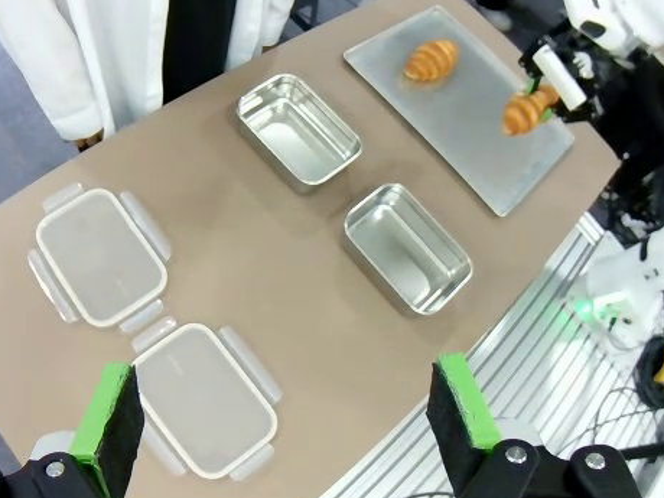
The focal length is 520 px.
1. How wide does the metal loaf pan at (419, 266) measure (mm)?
192 mm
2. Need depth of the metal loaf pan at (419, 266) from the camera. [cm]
77.8 cm
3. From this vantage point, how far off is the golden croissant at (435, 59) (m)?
0.911 m
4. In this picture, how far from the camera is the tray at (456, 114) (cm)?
92.0 cm
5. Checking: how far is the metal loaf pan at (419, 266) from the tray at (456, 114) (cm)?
32.4 cm
